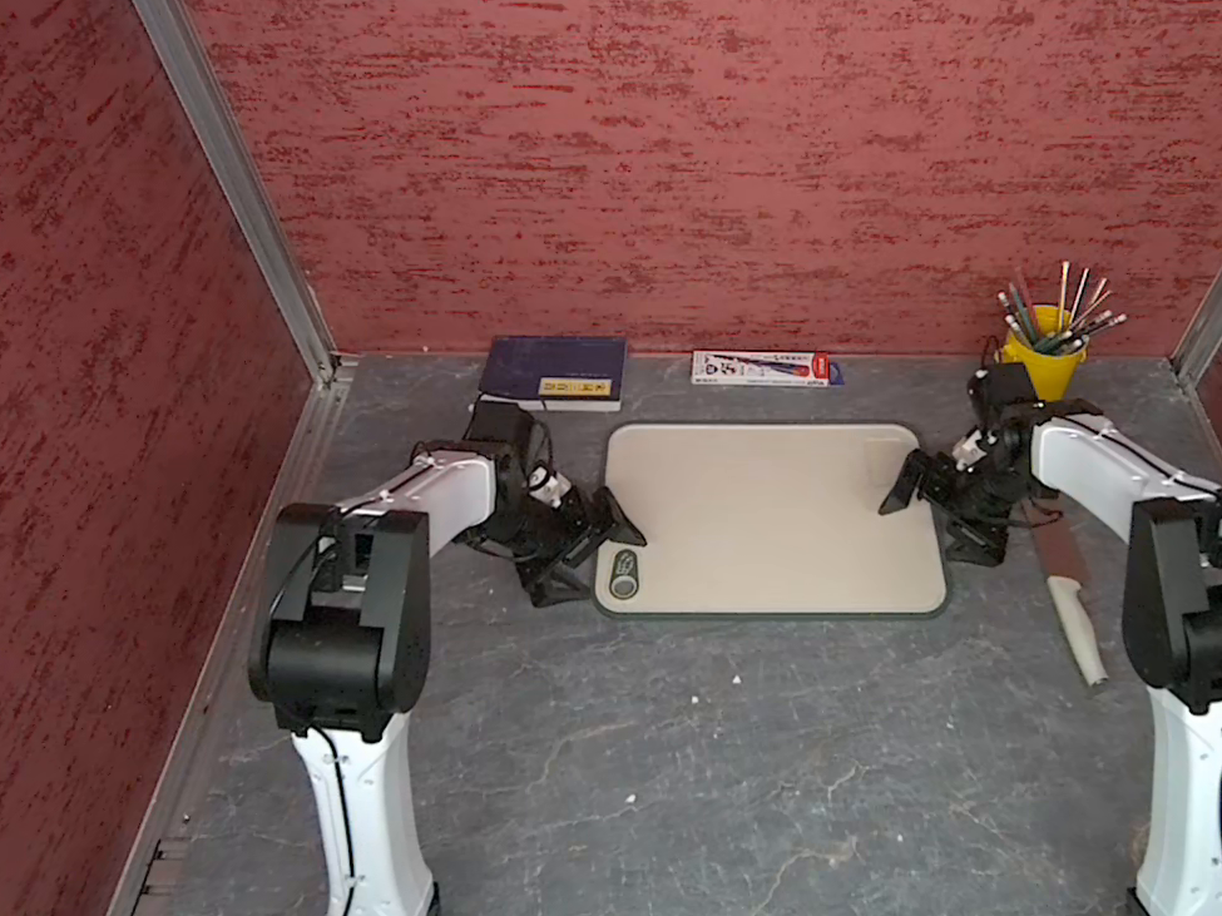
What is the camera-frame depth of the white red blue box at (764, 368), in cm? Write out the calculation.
Actual size ≈ 21.1 cm
Edges: (686, 368), (842, 368)
Size in the image = 842 − 686 = 156 px
Focal length ≈ 910 px
Distance from the camera = focal length × actual size ÷ size in the image = 910 × 21.1 ÷ 156 = 123.1 cm
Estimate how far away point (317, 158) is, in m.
1.035
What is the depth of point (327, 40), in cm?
92.8
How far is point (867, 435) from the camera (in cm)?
114.6
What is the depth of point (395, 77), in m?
0.960
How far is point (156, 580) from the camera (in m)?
0.910
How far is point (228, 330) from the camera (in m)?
1.045
